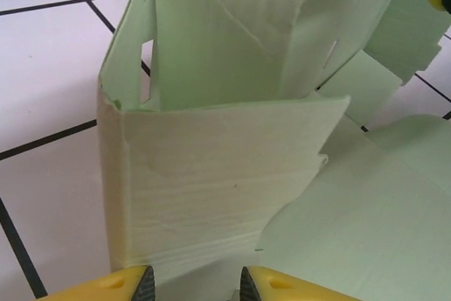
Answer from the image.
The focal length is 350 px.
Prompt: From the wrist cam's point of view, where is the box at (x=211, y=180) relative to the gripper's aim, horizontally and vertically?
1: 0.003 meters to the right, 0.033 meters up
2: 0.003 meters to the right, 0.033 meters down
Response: 1: 0.003 meters to the right, 0.033 meters up

